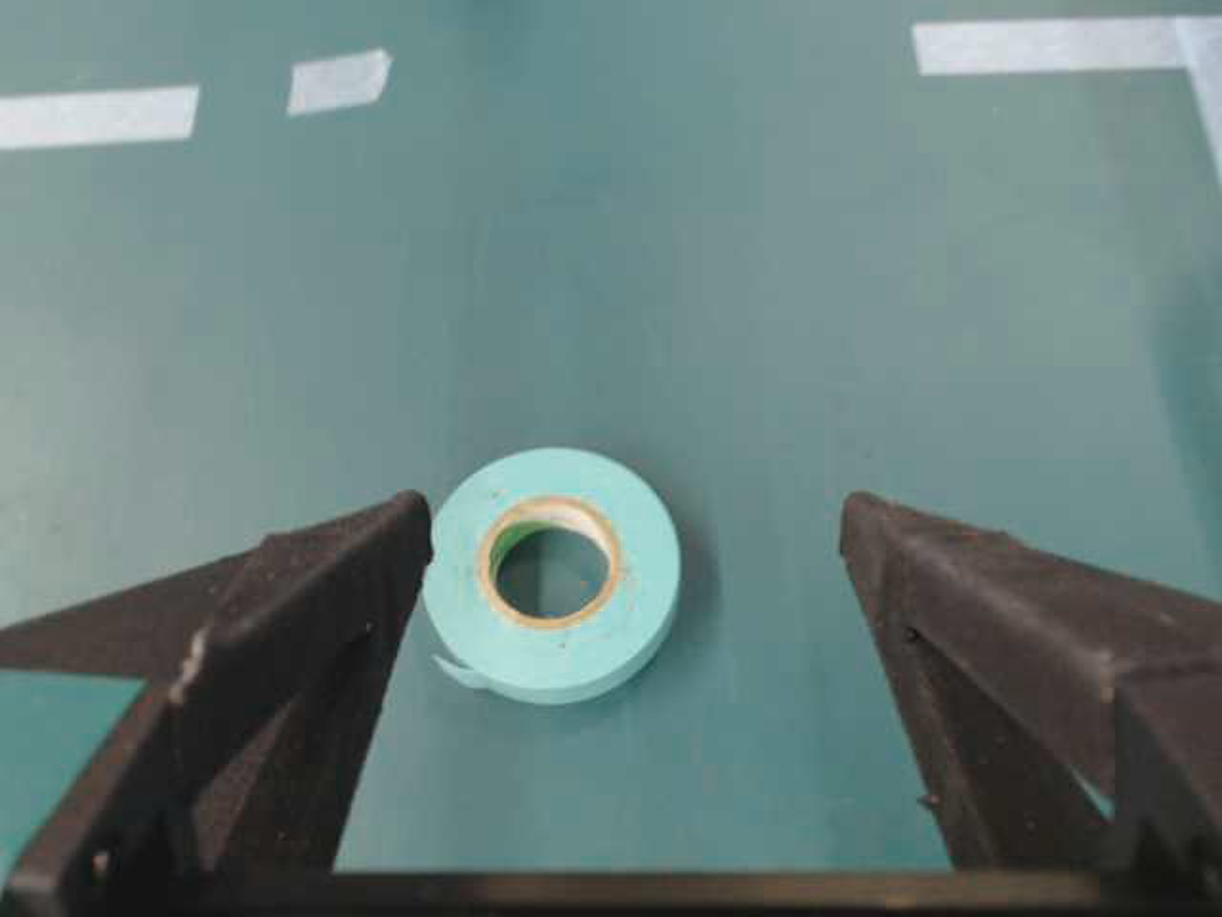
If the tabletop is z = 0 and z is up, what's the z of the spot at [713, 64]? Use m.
~0.000 metres.

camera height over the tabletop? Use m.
~0.247 metres.

